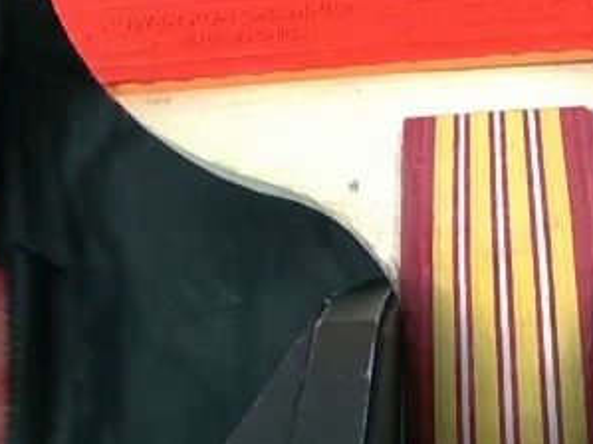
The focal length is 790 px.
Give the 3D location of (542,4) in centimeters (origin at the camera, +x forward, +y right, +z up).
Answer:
(10.1, 3.3, 2.9)

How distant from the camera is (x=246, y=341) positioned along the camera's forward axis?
0.439 ft

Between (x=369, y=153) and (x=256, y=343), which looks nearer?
(x=369, y=153)

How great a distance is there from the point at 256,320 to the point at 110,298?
0.028 metres

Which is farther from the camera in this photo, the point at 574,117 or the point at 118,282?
the point at 118,282

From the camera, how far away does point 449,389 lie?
0.272 ft

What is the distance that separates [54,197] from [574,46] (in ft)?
0.328

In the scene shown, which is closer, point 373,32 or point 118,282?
point 373,32

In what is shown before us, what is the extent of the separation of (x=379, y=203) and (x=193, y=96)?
0.033m

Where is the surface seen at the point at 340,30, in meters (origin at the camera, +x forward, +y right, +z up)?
(0.108, 0.006, 0.026)

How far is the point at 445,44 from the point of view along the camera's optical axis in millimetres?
103

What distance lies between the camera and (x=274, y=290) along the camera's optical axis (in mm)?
136

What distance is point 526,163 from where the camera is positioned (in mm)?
92

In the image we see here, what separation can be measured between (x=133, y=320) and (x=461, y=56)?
7.4 centimetres

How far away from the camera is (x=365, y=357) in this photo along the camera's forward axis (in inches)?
2.89

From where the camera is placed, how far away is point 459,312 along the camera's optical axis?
0.086 m

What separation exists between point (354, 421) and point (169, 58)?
0.222ft

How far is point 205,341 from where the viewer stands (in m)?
0.136

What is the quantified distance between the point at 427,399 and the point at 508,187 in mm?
27

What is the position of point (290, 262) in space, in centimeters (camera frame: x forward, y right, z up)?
(13.6, -0.1, -0.7)

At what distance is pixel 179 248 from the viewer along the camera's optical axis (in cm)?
14.4
